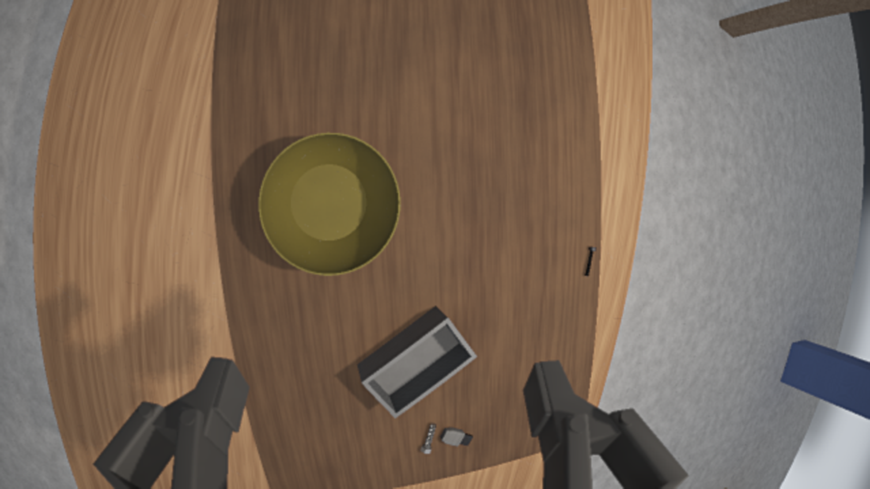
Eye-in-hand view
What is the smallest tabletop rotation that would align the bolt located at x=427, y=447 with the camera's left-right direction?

75°

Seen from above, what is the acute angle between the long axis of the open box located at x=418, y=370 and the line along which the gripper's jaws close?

35°

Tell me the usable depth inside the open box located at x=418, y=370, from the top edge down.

0.031 m

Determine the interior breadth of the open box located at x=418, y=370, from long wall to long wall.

0.038 m

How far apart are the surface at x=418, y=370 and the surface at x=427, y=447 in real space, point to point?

0.086 m

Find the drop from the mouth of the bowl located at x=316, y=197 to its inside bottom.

0.040 m

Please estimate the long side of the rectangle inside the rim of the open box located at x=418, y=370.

0.078 m

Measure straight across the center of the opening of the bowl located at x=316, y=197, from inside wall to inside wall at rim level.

0.095 m

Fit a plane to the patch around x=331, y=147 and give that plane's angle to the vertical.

26°

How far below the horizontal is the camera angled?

72°

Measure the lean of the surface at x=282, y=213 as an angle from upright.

32°

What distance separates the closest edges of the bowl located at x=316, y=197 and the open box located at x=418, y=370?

0.075 m

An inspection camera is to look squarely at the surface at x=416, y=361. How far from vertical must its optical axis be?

0°

